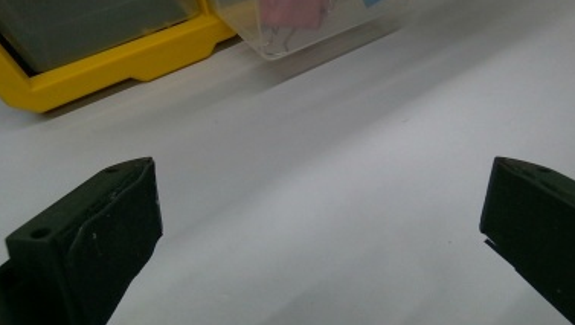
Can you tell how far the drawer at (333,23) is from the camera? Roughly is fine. about 8 in
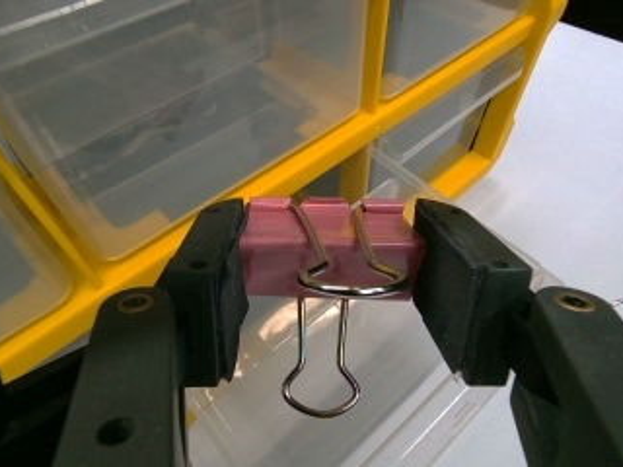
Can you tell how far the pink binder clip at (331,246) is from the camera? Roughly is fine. about 3 in
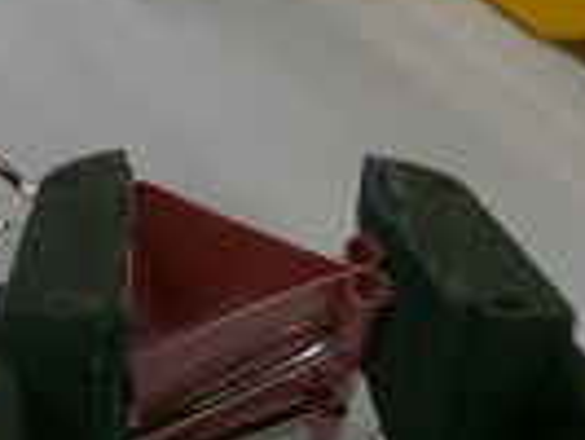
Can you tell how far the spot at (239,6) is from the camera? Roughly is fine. about 8 in
